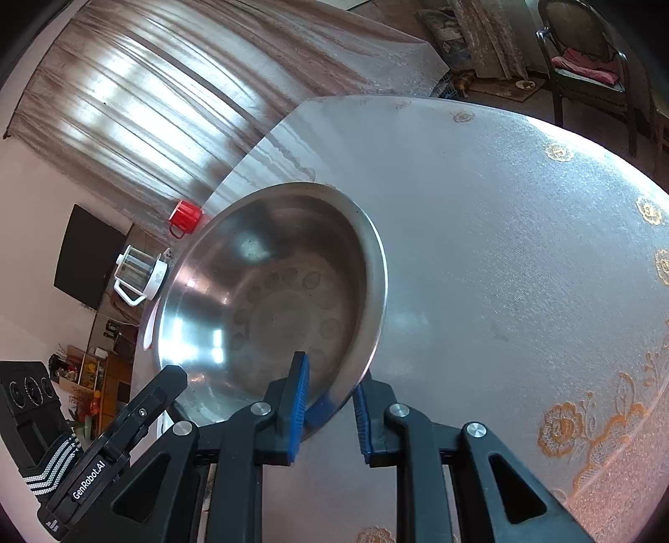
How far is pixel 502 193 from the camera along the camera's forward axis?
148 mm

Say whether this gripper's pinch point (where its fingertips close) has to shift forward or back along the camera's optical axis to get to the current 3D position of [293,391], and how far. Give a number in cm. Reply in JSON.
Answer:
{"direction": "back", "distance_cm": 4.1}

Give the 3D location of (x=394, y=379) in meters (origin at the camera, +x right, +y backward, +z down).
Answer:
(0.040, -0.148, 0.054)

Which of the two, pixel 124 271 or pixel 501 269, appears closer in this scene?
pixel 501 269

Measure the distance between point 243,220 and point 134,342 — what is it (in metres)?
2.766

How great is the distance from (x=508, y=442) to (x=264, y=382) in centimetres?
15.2

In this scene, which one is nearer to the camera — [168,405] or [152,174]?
[168,405]

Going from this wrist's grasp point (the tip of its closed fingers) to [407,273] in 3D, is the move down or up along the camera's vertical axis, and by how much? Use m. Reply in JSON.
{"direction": "up", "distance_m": 0.049}

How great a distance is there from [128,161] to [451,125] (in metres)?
1.975

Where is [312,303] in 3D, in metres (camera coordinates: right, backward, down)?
(-0.011, -0.171, 0.008)

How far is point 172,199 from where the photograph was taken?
155.4 centimetres

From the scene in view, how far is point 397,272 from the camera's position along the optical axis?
0.181 m

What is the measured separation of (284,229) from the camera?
0.176 metres

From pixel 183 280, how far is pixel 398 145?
0.256m

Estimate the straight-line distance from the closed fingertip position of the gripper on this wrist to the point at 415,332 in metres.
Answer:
0.059

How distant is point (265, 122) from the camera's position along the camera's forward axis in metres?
1.425

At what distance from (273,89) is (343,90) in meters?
0.443

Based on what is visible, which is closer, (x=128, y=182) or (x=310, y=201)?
(x=310, y=201)

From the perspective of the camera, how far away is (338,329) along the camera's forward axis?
15.4cm

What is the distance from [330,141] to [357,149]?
0.312 feet

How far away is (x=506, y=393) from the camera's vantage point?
4.10 inches

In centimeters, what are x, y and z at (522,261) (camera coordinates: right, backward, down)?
(11.8, -12.4, -1.8)

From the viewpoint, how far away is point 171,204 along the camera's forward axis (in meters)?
1.572

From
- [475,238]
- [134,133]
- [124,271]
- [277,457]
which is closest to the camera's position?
[277,457]

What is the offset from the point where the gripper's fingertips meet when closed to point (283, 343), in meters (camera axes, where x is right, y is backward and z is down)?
(-0.031, -0.039, -0.002)

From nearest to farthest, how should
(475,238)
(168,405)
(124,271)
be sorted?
(168,405) → (475,238) → (124,271)

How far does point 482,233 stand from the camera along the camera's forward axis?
150 mm
